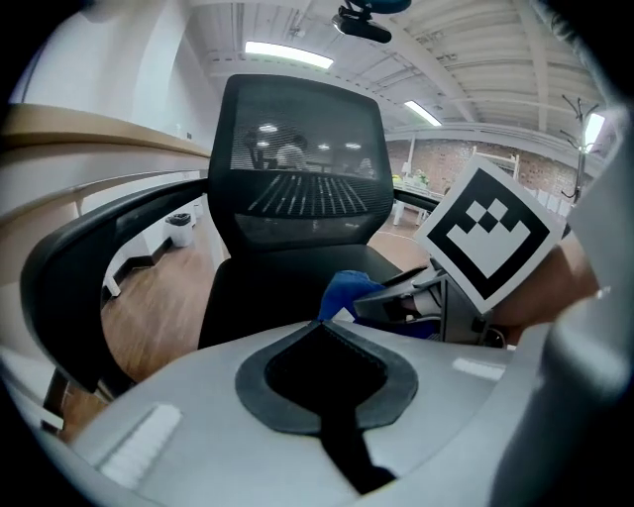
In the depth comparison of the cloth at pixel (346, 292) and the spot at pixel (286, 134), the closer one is the cloth at pixel (346, 292).
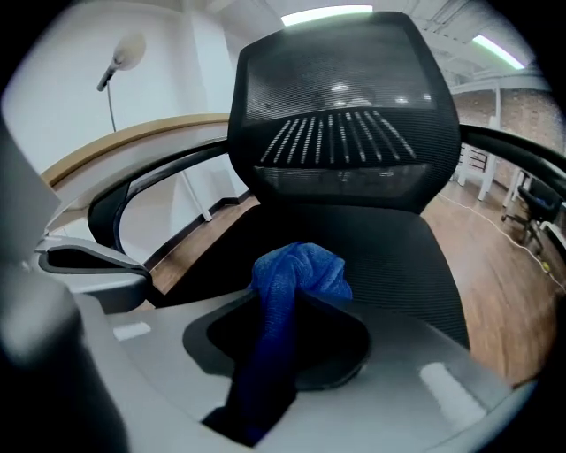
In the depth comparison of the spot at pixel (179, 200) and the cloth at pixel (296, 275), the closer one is the cloth at pixel (296, 275).
